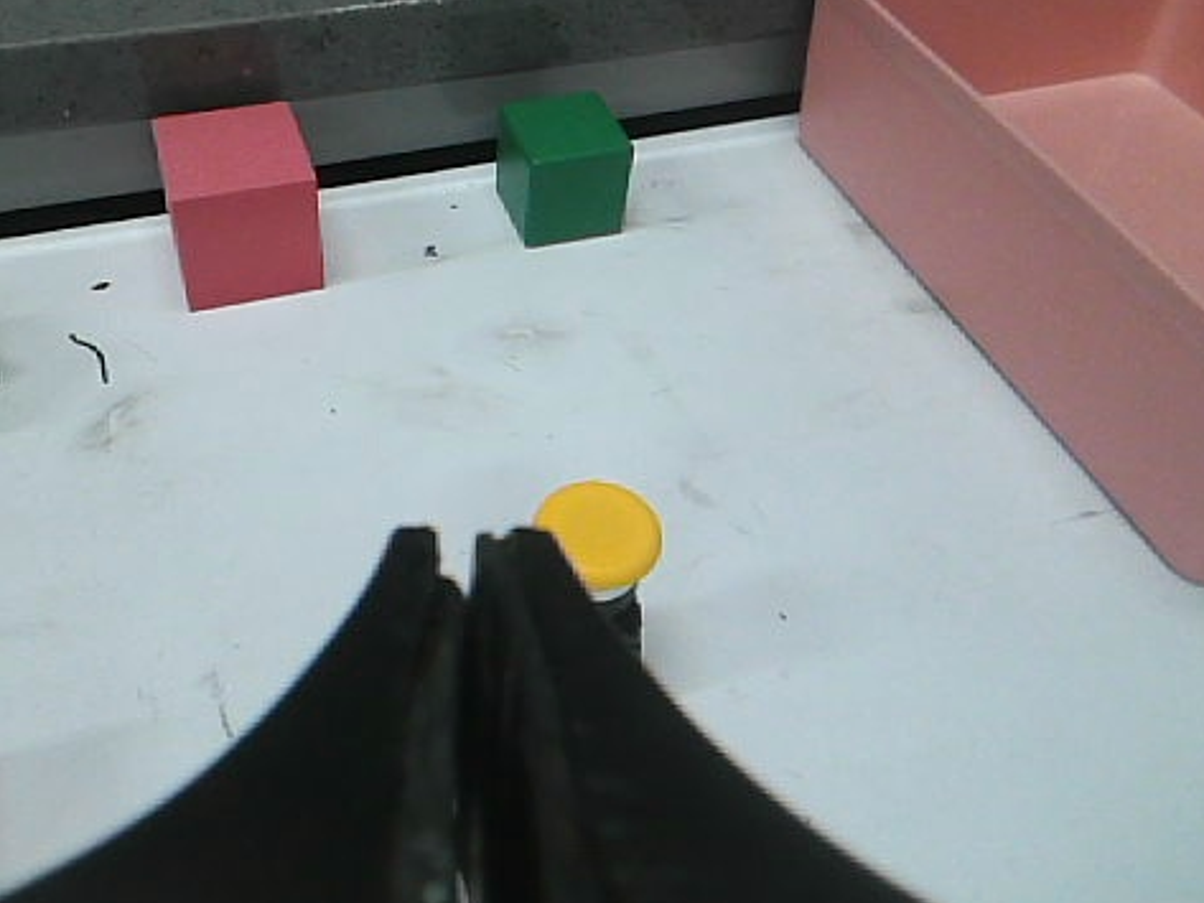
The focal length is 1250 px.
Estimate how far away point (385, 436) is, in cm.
49.0
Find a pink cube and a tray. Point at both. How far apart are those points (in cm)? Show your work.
Pink cube: pixel (243, 204), depth: about 50.8 cm
Tray: pixel (1095, 214), depth: about 44.2 cm
Difference across the image: about 31.3 cm
Depth difference = 50.8 - 44.2 = 6.6 cm
Distance = sqrt(difference across the image^2 + depth difference^2) = sqrt(31.3^2 + 6.6^2) = 32.0 cm
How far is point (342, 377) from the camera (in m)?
0.51
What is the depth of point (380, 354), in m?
0.52
